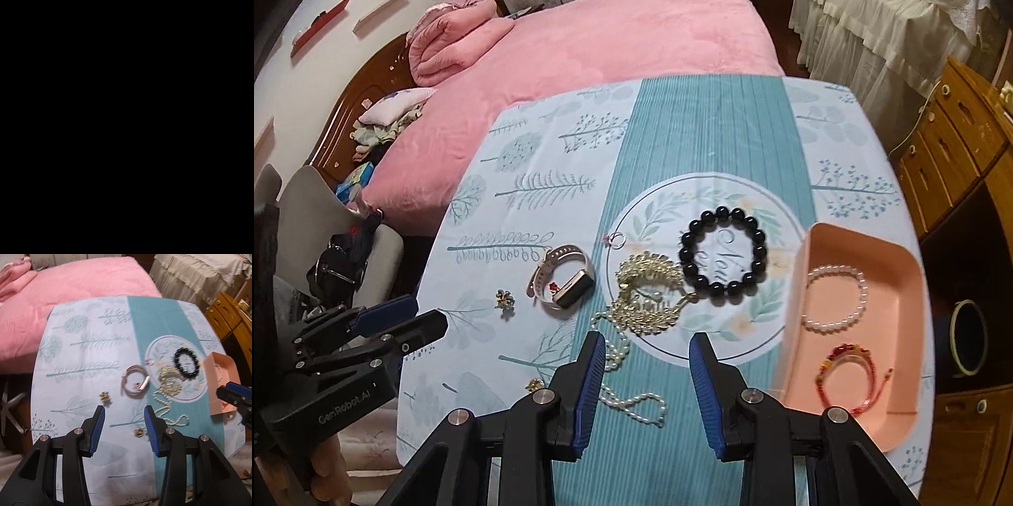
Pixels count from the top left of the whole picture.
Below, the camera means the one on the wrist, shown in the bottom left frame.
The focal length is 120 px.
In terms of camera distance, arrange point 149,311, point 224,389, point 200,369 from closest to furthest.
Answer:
1. point 224,389
2. point 200,369
3. point 149,311

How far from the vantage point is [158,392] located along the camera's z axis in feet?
0.880

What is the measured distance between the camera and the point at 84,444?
0.216 ft

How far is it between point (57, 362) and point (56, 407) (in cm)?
11.8

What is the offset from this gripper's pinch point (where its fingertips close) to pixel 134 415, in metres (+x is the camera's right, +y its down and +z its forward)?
(0.018, 0.045, 0.117)

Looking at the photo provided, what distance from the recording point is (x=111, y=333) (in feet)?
1.045

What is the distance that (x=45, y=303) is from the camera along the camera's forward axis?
54.3 centimetres

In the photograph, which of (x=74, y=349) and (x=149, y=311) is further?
(x=149, y=311)

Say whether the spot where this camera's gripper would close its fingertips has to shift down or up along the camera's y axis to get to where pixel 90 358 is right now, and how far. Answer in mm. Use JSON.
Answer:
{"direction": "up", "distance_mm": 84}

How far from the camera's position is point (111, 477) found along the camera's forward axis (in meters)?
0.194

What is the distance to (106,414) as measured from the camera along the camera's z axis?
0.243 metres

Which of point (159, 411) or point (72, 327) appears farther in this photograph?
point (72, 327)

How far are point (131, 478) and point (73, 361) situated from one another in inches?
12.31

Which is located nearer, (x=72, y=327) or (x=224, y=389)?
(x=224, y=389)

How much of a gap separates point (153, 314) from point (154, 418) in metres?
0.384

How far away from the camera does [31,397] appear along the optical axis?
234mm

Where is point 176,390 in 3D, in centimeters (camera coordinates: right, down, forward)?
(12.5, 2.7, 27.5)

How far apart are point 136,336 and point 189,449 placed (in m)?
0.312

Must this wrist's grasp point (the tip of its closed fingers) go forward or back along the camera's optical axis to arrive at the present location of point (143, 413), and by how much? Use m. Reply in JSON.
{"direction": "forward", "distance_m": 0.120}

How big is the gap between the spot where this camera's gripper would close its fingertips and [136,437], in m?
0.138

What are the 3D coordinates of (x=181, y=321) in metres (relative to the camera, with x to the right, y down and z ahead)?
(0.210, -0.218, 0.373)

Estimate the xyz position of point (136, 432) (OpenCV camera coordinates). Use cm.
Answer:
(2.3, 10.9, 23.4)

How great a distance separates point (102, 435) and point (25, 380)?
114.4cm

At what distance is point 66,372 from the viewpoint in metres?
0.268

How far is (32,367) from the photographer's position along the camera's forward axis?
582 mm

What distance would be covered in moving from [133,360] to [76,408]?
17.8cm

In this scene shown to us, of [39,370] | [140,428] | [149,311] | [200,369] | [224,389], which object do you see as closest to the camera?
[224,389]
